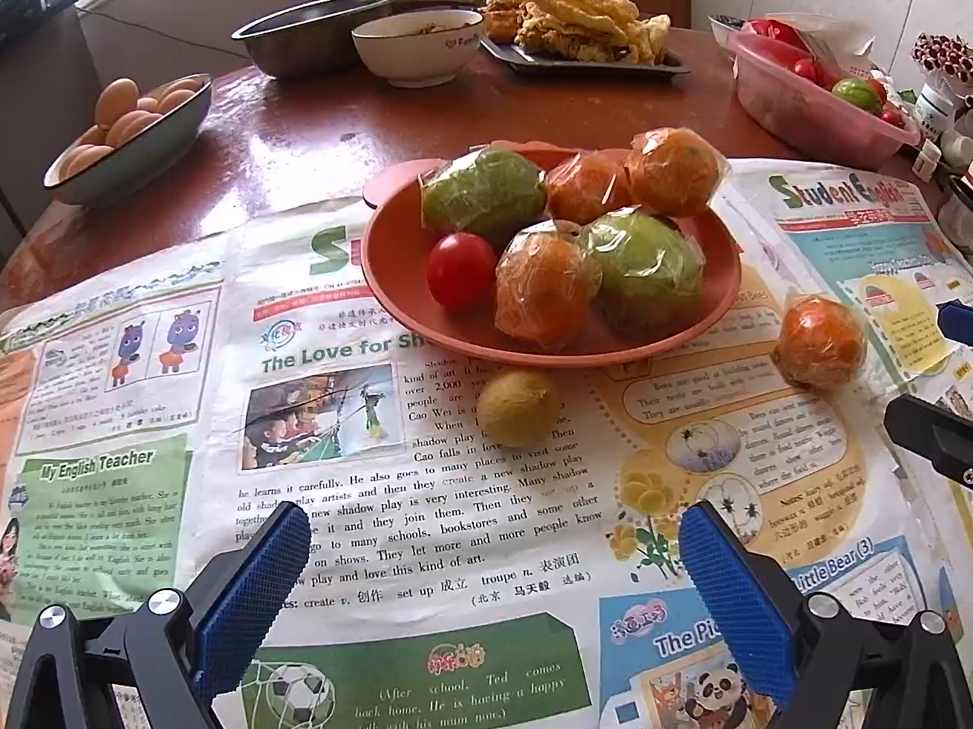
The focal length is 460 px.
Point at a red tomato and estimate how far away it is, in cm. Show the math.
Pixel: (461, 269)
Endpoints: (453, 313), (467, 232)
Size in the image = √((467 − 453)² + (313 − 232)²) = 82 px
Real size ≈ 3.1 cm
Distance = focal length × real size / size in the image = 460 × 3.1 / 82 = 17.4 cm
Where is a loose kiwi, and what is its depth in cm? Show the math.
Pixel: (519, 407)
Endpoints: (477, 405), (559, 412)
Size in the image = √((559 − 477)² + (412 − 405)²) = 82 px
Real size ≈ 2.6 cm
Distance = focal length × real size / size in the image = 460 × 2.6 / 82 = 14.6 cm
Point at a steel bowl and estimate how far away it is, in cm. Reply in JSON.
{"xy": [315, 34], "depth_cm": 31.3}
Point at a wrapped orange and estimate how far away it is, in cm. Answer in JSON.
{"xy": [820, 342], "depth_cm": 14.6}
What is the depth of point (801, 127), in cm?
27.3
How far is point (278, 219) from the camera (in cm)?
21.6
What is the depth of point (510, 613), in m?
0.12
